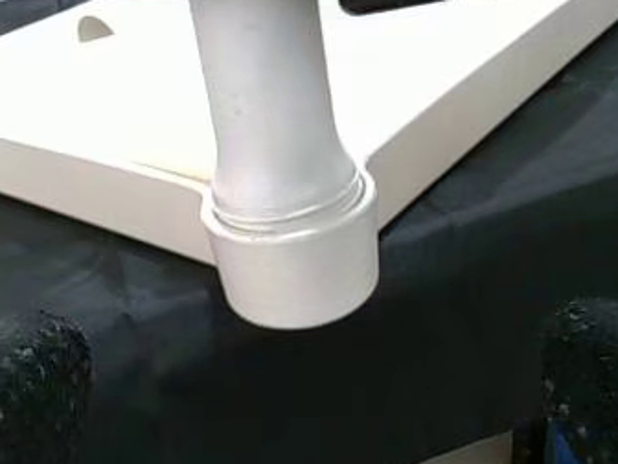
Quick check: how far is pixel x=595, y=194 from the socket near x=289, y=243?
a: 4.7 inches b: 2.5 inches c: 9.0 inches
a
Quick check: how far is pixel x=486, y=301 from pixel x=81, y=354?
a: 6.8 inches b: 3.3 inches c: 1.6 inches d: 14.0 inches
a
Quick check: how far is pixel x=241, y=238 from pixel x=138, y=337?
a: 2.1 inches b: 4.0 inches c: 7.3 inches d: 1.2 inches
a
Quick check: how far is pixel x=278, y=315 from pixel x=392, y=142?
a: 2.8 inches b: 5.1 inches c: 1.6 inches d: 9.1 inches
a
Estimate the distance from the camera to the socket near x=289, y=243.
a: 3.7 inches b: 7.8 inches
b
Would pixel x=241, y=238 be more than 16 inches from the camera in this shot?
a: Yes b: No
b
